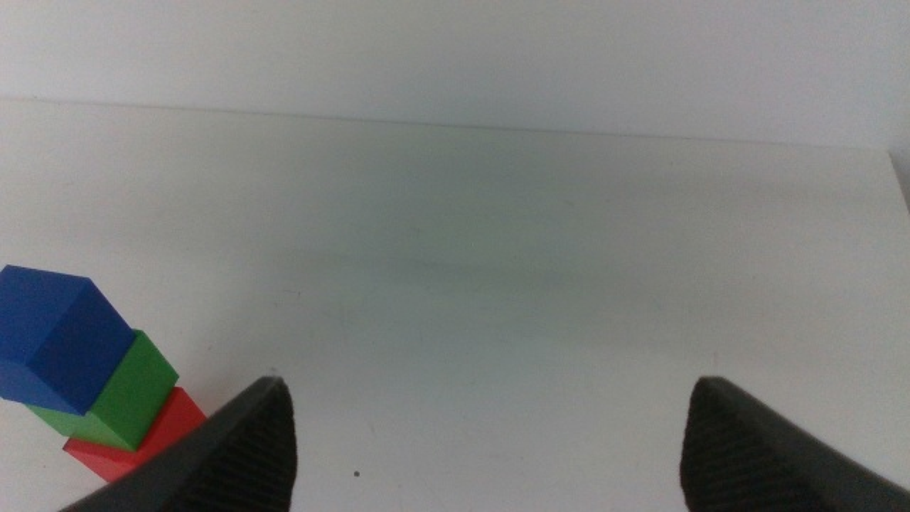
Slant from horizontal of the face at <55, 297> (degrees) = 5°
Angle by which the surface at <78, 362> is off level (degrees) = 80°
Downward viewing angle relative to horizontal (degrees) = 48°
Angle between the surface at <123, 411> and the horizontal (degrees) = 85°
